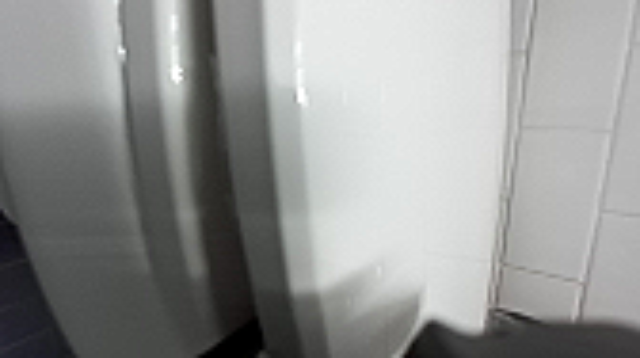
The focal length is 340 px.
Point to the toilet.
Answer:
(173, 66)

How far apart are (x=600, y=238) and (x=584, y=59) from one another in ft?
0.647

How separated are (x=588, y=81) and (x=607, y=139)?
0.066 m

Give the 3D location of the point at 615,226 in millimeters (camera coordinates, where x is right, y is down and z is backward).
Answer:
(332, 42, -377)

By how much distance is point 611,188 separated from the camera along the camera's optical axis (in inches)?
14.75

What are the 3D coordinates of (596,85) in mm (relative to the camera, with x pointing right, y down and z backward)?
(293, -108, -355)

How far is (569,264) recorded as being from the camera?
40.6 centimetres

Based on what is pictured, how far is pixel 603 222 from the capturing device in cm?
38.0

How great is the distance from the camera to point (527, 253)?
41.9cm

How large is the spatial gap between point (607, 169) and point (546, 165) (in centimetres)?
5.9

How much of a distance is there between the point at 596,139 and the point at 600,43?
9.8 cm

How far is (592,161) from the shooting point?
1.215 ft

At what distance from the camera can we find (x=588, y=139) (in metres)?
0.367

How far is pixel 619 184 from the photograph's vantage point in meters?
0.375

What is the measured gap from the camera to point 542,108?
377 millimetres
